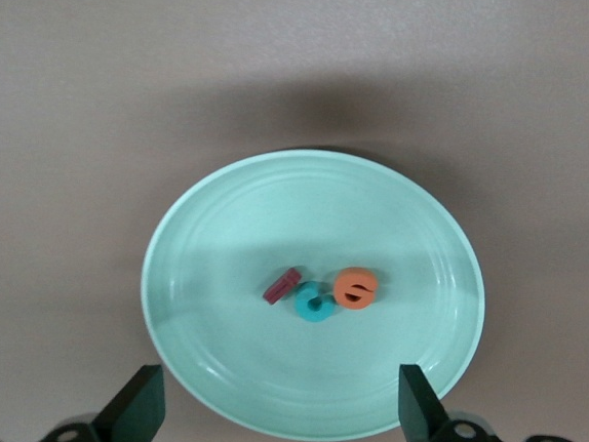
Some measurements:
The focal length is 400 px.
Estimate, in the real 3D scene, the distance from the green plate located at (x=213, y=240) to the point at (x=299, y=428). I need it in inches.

5.6 inches

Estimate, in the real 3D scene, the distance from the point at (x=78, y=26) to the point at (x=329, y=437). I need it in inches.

11.2 inches

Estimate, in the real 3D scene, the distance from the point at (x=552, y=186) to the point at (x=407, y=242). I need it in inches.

3.3 inches

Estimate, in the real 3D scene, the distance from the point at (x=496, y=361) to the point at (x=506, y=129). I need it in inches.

5.9 inches

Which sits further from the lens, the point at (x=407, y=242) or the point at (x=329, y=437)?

The point at (x=329, y=437)

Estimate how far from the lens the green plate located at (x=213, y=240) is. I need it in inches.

9.1 inches

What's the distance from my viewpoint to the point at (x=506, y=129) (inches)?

8.0 inches

